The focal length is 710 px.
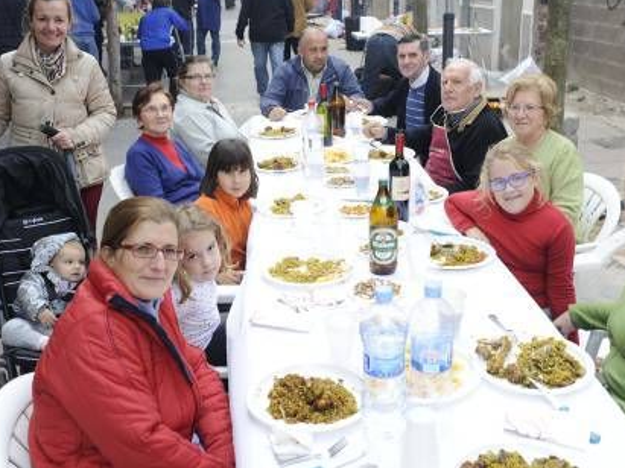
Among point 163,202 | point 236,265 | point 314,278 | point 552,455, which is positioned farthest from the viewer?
point 236,265

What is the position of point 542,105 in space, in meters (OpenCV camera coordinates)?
(1.28, -0.71, 3.93)

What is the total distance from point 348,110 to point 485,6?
10.6 metres

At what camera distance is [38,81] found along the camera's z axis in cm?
437

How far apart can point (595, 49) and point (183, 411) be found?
11708 mm

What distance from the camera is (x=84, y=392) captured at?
6.49 ft

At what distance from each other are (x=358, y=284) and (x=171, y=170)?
6.88 feet

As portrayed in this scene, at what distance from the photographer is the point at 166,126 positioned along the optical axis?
4.60m

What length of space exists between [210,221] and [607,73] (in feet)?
33.9

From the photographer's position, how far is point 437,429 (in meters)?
1.84

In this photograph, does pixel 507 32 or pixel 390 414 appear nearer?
pixel 390 414

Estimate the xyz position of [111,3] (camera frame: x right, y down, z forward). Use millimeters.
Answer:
(-2958, -3391, 10626)

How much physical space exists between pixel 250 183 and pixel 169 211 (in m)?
1.82

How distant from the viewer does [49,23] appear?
4.30 m

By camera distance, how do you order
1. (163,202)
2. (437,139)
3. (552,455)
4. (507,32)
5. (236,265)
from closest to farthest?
(552,455) → (163,202) → (236,265) → (437,139) → (507,32)

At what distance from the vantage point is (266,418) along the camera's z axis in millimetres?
2045

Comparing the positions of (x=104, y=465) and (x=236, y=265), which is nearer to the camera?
(x=104, y=465)

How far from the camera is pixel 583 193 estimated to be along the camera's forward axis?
13.7 ft

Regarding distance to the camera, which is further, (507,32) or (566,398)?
(507,32)

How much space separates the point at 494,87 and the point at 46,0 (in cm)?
743

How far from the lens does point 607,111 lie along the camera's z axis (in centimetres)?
1121

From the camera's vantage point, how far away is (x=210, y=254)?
3.15 meters

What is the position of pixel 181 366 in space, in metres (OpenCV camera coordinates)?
(-0.42, 0.42, 2.25)
